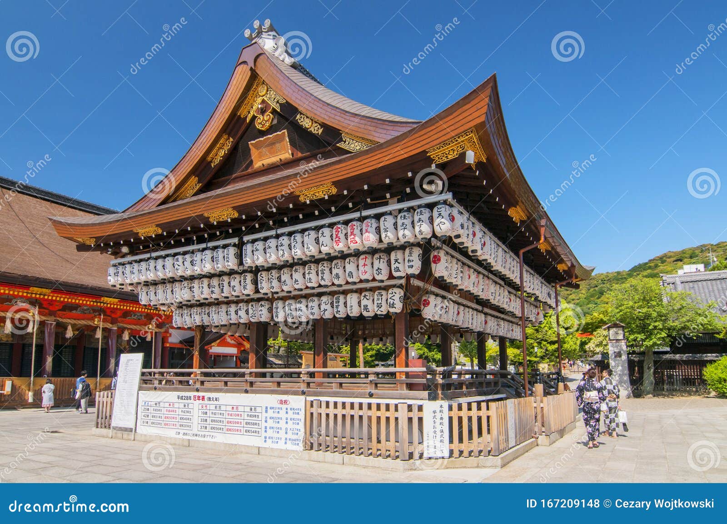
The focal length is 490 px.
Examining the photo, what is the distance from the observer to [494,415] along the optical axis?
9.12 m

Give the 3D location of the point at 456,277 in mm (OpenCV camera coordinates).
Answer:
(2173, 361, 11406)

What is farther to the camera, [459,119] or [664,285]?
[664,285]

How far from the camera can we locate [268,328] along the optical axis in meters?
16.2

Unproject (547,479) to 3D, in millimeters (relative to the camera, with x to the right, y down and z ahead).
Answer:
(3020, 3576, 8016)

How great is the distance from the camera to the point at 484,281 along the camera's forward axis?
531 inches

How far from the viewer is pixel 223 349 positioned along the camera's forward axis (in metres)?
31.9

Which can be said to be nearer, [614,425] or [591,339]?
[614,425]

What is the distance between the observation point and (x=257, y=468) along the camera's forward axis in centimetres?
927

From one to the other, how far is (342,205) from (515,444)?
6597 millimetres

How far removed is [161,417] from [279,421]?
4394 mm

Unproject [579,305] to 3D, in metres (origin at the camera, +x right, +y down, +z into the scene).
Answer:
(29.03, 5.87, 65.69)

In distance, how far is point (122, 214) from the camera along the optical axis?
14.9 metres

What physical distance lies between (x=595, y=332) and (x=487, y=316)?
34.0 metres

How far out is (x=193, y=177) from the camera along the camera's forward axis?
1528 centimetres

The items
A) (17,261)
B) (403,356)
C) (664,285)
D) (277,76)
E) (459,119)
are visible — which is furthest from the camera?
(664,285)

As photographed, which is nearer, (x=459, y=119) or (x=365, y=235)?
(x=459, y=119)

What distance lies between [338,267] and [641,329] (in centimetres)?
2446

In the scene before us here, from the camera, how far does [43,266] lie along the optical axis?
23.5 meters

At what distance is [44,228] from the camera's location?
27328 millimetres

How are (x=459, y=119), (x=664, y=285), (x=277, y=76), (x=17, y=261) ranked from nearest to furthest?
(x=459, y=119) → (x=277, y=76) → (x=17, y=261) → (x=664, y=285)

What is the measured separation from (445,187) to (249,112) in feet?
24.3

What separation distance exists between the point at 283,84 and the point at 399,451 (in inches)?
386
